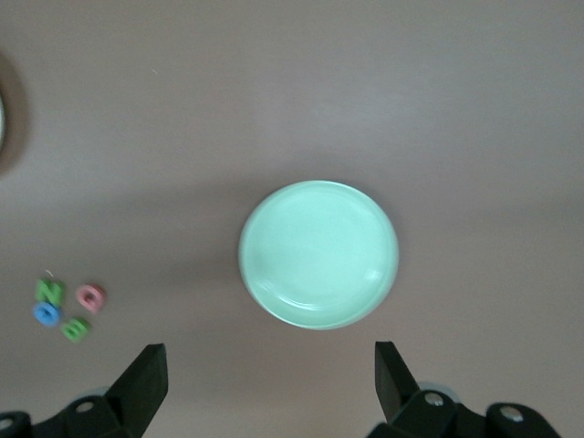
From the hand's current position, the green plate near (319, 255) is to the right.
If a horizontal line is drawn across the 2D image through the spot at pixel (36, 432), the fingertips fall above it.
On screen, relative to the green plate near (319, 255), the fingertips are lower.
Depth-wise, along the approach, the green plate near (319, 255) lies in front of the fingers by 31.1 centimetres.
